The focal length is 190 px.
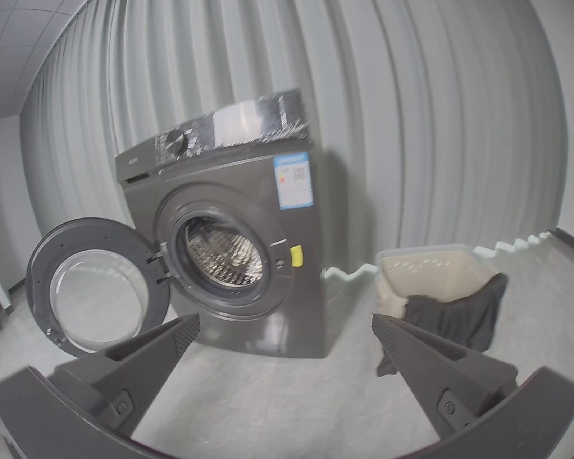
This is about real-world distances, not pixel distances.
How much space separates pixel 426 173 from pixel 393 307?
713 mm

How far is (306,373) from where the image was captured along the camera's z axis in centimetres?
58.7

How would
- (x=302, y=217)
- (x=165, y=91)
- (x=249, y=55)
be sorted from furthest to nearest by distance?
(x=165, y=91)
(x=249, y=55)
(x=302, y=217)

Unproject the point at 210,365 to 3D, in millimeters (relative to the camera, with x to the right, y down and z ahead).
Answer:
(-310, 568, 643)

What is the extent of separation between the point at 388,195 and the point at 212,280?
88.6 centimetres

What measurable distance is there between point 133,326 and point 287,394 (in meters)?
0.558

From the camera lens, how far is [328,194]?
959 mm

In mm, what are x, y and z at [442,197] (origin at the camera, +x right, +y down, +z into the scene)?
(855, -168, 844)

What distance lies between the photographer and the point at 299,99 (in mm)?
314

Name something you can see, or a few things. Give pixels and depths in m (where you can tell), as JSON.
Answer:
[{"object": "black clothes", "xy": [454, 320]}, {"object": "machine", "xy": [224, 234], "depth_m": 0.799}]

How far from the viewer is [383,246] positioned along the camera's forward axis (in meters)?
0.987

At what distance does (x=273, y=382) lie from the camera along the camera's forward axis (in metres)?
0.565

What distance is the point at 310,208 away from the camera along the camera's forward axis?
1.313 feet

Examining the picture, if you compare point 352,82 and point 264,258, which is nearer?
point 264,258

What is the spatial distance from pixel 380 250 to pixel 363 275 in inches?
7.16

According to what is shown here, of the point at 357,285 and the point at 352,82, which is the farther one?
the point at 357,285

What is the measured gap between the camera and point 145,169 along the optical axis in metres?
0.415

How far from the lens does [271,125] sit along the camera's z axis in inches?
13.19
